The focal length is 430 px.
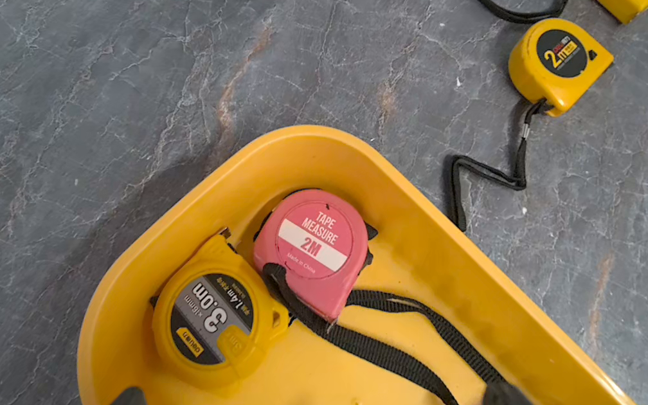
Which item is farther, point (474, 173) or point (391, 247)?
point (474, 173)

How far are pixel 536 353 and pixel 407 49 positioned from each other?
20.1 cm

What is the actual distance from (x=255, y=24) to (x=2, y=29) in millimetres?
178

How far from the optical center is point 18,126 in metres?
0.271

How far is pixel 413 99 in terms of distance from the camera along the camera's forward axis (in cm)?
29.7

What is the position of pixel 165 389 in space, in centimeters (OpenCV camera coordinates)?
(-7.9, 8.6, 22.0)

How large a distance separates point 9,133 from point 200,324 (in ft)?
0.596

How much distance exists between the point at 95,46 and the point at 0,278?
15.2 centimetres

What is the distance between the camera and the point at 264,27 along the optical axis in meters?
0.306

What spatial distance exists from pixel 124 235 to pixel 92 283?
0.030 meters

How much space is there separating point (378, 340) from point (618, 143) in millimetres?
210

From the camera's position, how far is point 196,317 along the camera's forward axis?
8.33 inches

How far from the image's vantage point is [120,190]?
0.264 meters

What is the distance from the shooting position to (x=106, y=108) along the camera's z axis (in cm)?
27.9

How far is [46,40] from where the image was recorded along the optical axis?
0.291 metres

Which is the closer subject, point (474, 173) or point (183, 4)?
point (474, 173)

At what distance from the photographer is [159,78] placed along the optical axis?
28.8cm

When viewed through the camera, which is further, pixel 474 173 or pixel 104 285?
pixel 474 173

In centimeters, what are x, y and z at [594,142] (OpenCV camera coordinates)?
(18.4, -3.9, 29.7)

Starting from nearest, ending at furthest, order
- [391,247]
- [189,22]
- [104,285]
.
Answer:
1. [104,285]
2. [391,247]
3. [189,22]

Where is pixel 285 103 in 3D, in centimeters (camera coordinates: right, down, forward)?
(-2.6, -6.4, 28.9)

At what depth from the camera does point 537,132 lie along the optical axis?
11.70 inches

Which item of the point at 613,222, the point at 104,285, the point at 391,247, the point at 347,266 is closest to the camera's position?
the point at 104,285
